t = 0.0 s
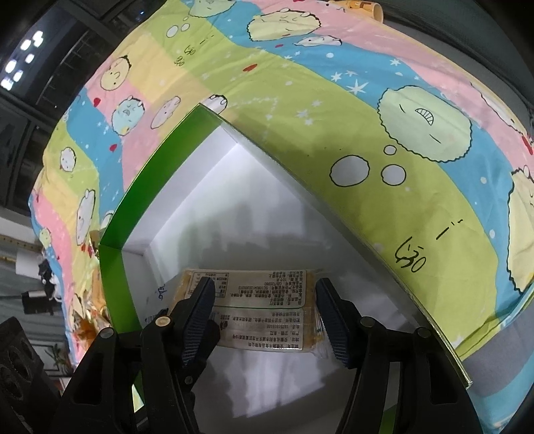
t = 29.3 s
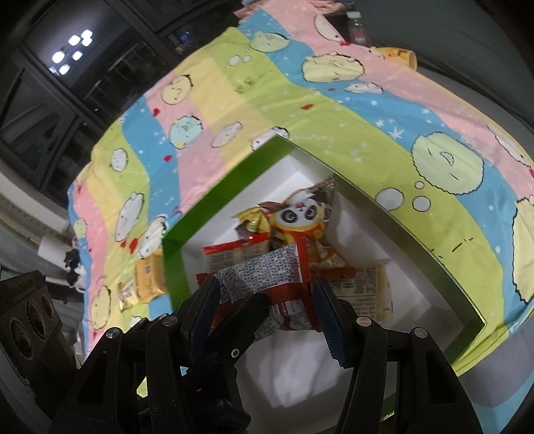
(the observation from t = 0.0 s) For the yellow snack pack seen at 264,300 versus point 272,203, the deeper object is point 272,203.
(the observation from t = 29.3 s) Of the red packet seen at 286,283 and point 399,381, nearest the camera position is point 399,381.
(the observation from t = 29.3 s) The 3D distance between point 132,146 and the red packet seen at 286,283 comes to 0.63m.
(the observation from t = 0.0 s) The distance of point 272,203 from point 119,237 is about 0.18m.
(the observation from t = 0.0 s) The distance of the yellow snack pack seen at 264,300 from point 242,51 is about 0.43m.
